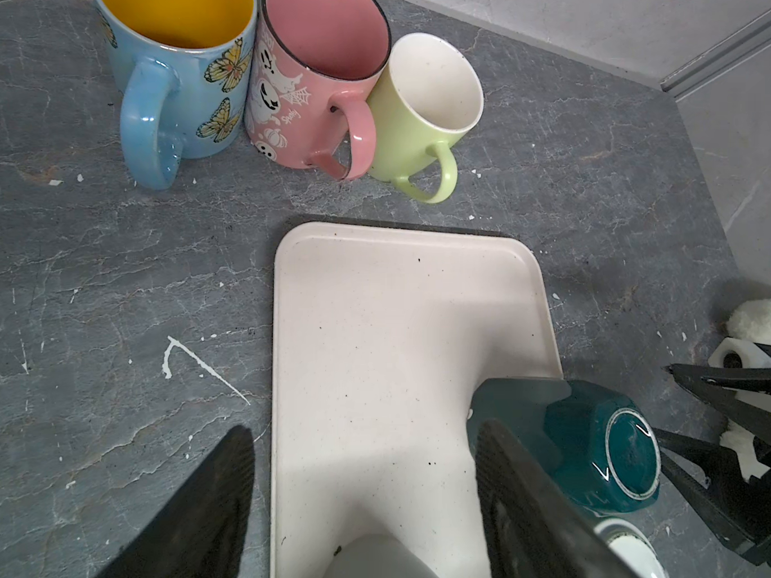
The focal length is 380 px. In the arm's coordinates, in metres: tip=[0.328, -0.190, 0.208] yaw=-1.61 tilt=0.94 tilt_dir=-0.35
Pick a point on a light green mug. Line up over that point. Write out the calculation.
Light green mug: pixel (425, 99)
Spot straight below the gripper: (256, 426)
Error right in the picture ~ 0.107 m
Error up in the picture ~ 0.242 m
Picture right, in the arm's axes = (cos(yaw), sin(yaw)) = (cos(-1.61), sin(-1.61)) = (-0.039, -0.999)
Picture up, in the arm's axes = (-sin(yaw), cos(yaw)) = (0.999, -0.039)
Move = error right * picture right + error up * picture up = 0.107 * (-0.039, -0.999) + 0.242 * (0.999, -0.039) = (0.238, -0.116) m
New position = tip + move = (0.328, -0.190) + (0.238, -0.116) = (0.566, -0.306) m
Length of the move = sqrt(0.238**2 + (-0.116)**2) = 0.265 m
Lined up to begin with (within 0.02 m)? 0.265 >= 0.02, so no
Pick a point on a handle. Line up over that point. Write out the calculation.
Handle: pixel (151, 158)
Spot straight below the gripper: (256, 426)
Error right in the picture ~ -0.084 m
Error up in the picture ~ 0.131 m
Picture right, in the arm's axes = (cos(yaw), sin(yaw)) = (cos(-1.61), sin(-1.61)) = (-0.039, -0.999)
Picture up, in the arm's axes = (-sin(yaw), cos(yaw)) = (0.999, -0.039)
Move = error right * picture right + error up * picture up = -0.084 * (-0.039, -0.999) + 0.131 * (0.999, -0.039) = (0.134, 0.079) m
New position = tip + move = (0.328, -0.190) + (0.134, 0.079) = (0.462, -0.111) m
Length of the move = sqrt(0.134**2 + 0.079**2) = 0.156 m
Lined up to begin with (within 0.02 m)? 0.156 >= 0.02, so no
